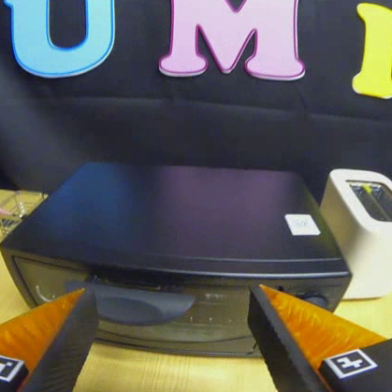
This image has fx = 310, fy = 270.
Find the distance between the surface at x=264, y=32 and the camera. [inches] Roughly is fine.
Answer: It's roughly 25 inches from the lens.
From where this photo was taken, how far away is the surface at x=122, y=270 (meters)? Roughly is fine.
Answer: 0.23 meters, roughly.
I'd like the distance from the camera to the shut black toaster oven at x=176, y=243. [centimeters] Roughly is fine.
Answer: That's 26 centimeters.
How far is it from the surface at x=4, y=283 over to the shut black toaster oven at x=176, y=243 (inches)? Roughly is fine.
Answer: 14 inches or so.
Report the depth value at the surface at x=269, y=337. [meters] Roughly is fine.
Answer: 0.11 meters from the camera.
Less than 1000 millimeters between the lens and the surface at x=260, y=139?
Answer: yes
